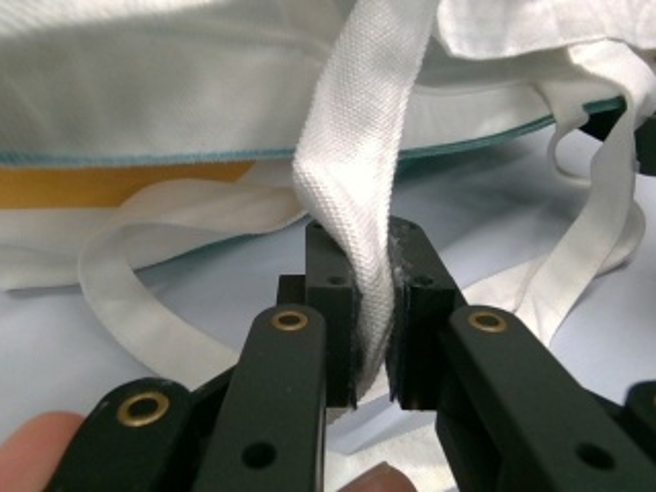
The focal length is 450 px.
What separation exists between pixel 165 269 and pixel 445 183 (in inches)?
7.13

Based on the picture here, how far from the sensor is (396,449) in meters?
0.163

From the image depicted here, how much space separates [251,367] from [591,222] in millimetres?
240

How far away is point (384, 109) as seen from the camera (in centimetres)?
9.6

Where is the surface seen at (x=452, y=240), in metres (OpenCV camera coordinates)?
(0.069, -0.003, 0.251)

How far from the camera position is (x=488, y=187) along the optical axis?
293 mm

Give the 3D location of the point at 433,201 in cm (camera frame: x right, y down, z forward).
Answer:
(6.4, -2.7, 27.2)

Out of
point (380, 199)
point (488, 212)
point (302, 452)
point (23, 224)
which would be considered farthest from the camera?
point (488, 212)

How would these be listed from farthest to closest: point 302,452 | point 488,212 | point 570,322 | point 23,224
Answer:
1. point 488,212
2. point 570,322
3. point 23,224
4. point 302,452

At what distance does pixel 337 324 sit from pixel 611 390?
0.595 feet

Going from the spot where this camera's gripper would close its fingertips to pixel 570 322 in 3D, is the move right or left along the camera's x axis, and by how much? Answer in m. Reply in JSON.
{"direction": "right", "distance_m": 0.114}

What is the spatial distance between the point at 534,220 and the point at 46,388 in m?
0.267

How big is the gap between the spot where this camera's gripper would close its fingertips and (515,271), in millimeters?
157

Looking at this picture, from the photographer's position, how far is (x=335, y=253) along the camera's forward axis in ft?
0.309

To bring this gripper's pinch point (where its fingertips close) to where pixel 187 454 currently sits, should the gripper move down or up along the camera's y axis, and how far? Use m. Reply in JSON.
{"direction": "down", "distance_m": 0.021}

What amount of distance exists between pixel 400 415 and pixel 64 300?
14.5 cm

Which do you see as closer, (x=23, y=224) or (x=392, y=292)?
(x=392, y=292)

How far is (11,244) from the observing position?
0.523 ft

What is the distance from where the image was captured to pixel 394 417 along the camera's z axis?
171mm

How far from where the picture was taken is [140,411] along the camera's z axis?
0.195 ft

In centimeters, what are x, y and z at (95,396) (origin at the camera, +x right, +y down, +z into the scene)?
(-8.4, 5.4, 15.6)

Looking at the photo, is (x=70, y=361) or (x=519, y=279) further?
(x=519, y=279)

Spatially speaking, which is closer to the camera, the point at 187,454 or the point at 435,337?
the point at 187,454

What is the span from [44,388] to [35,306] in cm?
3.8

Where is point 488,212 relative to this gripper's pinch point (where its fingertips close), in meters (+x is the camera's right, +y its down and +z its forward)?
(0.092, -0.027, 0.163)

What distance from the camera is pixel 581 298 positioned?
0.781 ft

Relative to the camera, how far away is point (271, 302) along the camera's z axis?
20.0 cm
